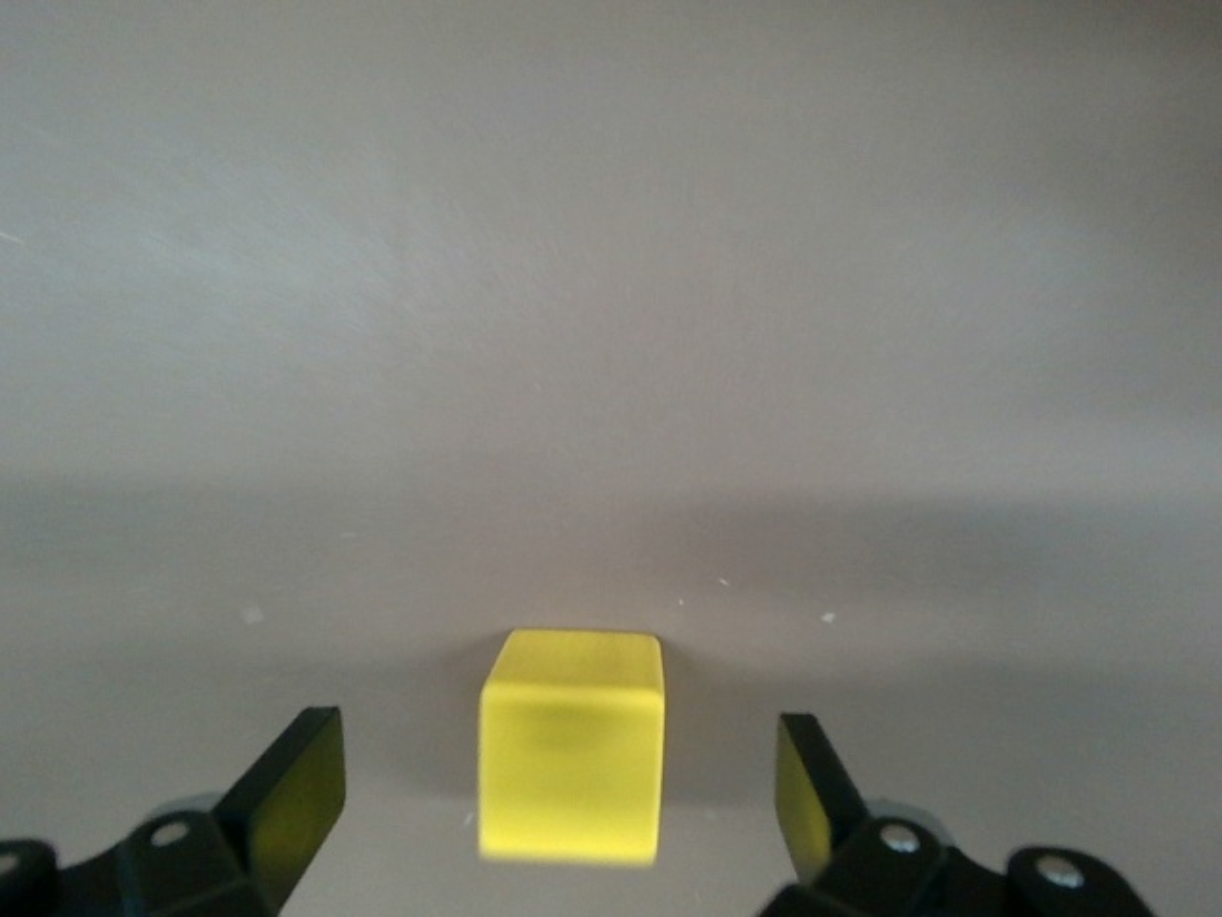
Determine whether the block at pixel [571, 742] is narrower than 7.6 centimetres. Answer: yes
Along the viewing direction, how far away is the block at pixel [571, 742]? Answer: approximately 19.7 centimetres
